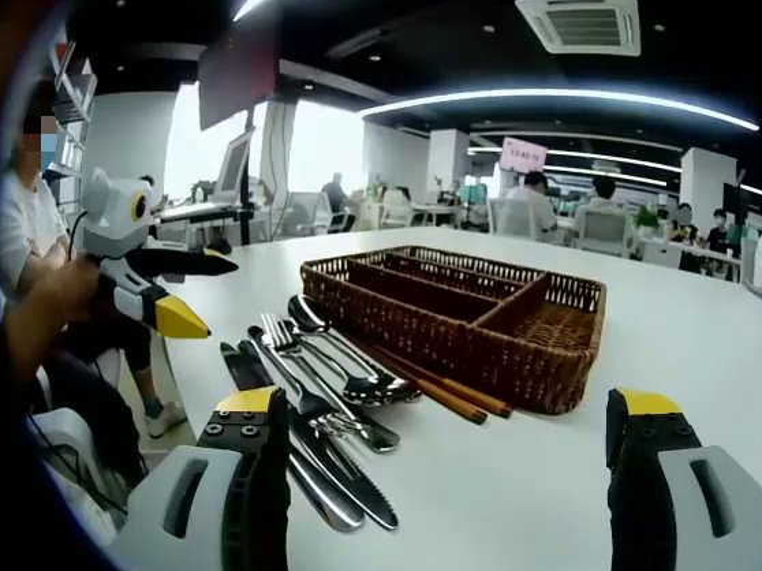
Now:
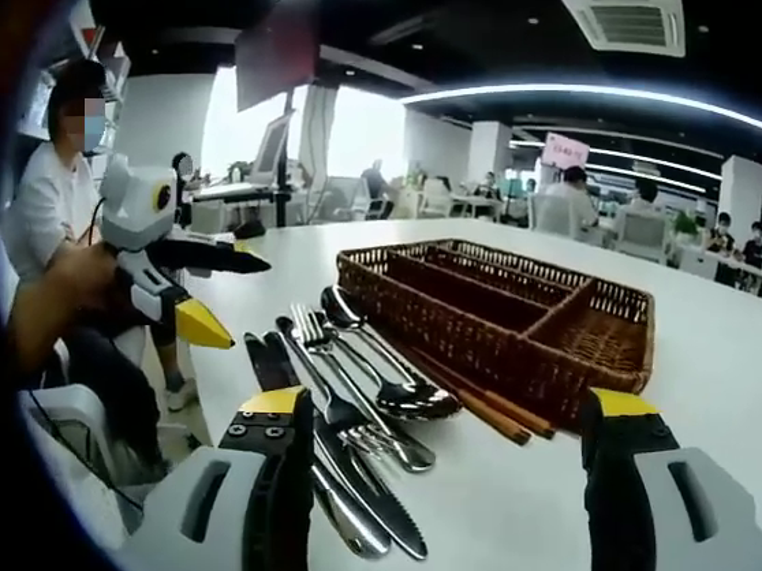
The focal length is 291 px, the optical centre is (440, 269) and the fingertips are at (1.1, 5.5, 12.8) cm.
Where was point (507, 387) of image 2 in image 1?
[463, 374]
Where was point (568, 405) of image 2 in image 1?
[521, 386]
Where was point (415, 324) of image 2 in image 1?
[376, 324]
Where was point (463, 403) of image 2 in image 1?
[423, 391]
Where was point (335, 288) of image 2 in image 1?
[300, 297]
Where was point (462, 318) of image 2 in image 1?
[416, 315]
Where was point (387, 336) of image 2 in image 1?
[351, 338]
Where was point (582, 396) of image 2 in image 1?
[534, 378]
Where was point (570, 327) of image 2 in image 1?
[525, 319]
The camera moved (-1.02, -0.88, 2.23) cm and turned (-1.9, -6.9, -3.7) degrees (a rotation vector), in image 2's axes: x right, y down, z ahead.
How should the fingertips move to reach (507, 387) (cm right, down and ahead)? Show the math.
In image 1: (463, 374)
Lens distortion: too large to triangulate
Depth by eye: about 20.0 cm
Right of the camera: about 5.0 cm
Down from the camera: about 8.8 cm
From the fingertips = (right, down, depth) - fingertips = (5.0, 8.8, 20.0) - (1.1, 5.5, 12.8) = (3.9, 3.3, 7.2) cm
Between the fingers? no
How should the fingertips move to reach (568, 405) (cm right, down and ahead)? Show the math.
In image 1: (521, 386)
Lens distortion: too large to triangulate
Depth by eye: about 16.8 cm
Right of the camera: about 8.7 cm
Down from the camera: about 9.2 cm
From the fingertips = (right, down, depth) - fingertips = (8.7, 9.2, 16.8) - (1.1, 5.5, 12.8) = (7.6, 3.7, 4.0) cm
Between the fingers? no
